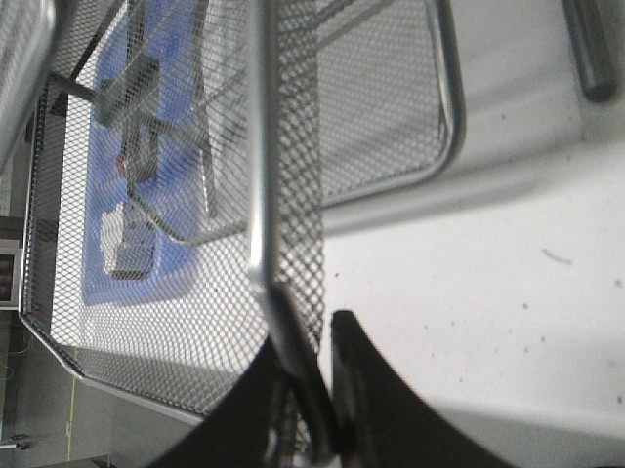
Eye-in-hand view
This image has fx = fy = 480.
How distant is point (454, 133) from point (597, 233)?
A) 62 mm
B) 106 mm
C) 181 mm
D) 36 mm
Answer: A)
In this picture, how far from the camera is point (580, 110)?
A) 168 mm
B) 100 mm
Answer: A)
What's the 3D distance point (582, 66) to point (579, 288)?
A) 130 mm
B) 74 mm
Answer: B)
Between point (423, 193) and point (580, 110), how far is it?
A) 27 mm
B) 70 mm
C) 17 mm
D) 43 mm
Answer: B)
distance from camera to point (579, 288)?
A) 109 mm
B) 163 mm
Answer: B)
does the camera sit more than 100 mm from point (423, 193)
A) Yes
B) No
Answer: A)
Check: point (454, 133) nearer than 300 mm to camera?
A) No
B) Yes
Answer: B)
